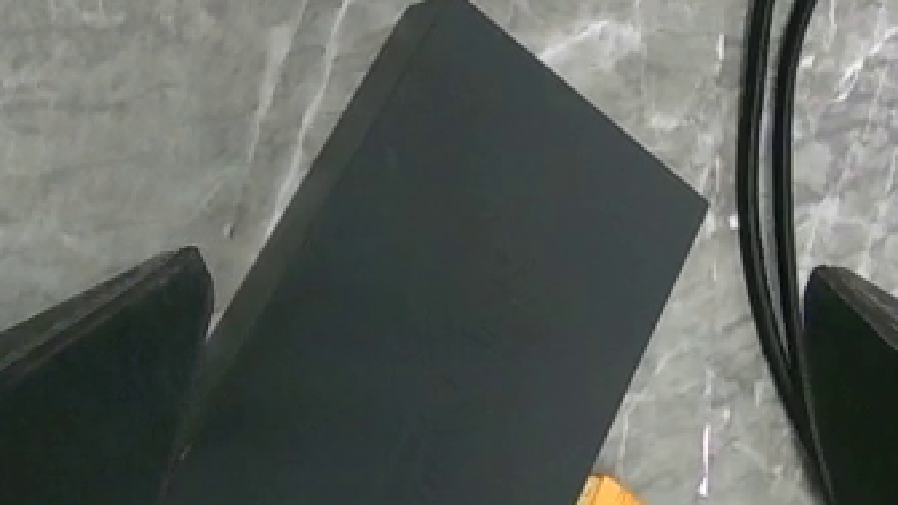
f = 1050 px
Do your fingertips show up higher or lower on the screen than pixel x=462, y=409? The fingertips are higher in the shot.
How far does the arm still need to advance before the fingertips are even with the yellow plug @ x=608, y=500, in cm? 2.9 cm in the pointing direction.
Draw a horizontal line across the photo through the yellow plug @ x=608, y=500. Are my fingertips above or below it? In the photo, the fingertips are above the yellow plug @ x=608, y=500.
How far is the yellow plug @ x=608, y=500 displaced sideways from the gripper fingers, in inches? Maybe 0.9 in right.
